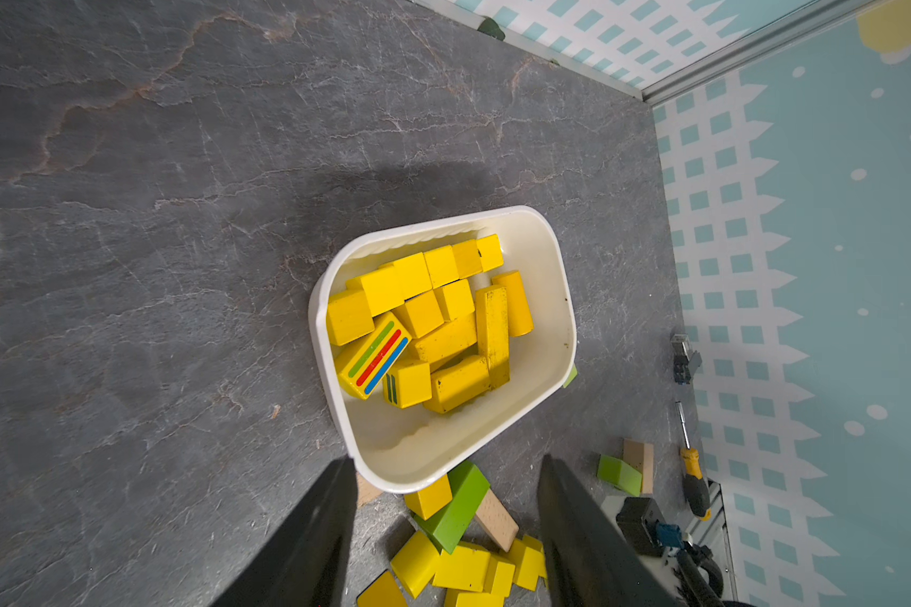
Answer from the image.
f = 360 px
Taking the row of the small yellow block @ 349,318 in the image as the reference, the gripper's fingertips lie below it.
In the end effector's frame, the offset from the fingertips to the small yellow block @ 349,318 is 6.6 centimetres to the left, 4.8 centimetres down and 15.0 centimetres forward.
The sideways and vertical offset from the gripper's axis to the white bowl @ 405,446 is 3.0 centimetres to the left and 14.5 centimetres down.
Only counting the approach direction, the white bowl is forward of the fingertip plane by 13.0 centimetres.
